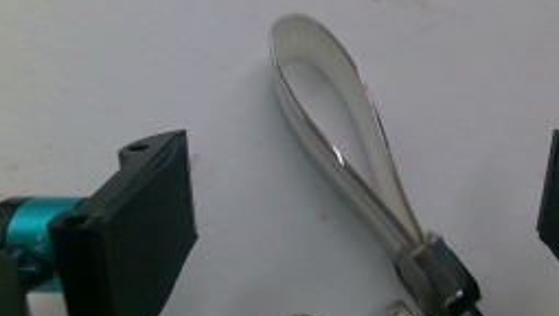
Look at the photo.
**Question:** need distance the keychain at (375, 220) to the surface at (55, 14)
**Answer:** 0.124 m

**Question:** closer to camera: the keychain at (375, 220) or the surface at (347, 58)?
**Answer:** The keychain at (375, 220)

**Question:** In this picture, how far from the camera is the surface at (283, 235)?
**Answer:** 0.121 m

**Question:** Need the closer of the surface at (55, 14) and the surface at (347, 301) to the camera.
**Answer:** The surface at (347, 301)

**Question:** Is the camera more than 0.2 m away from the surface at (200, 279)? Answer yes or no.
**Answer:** No

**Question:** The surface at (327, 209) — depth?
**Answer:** 0.124 m

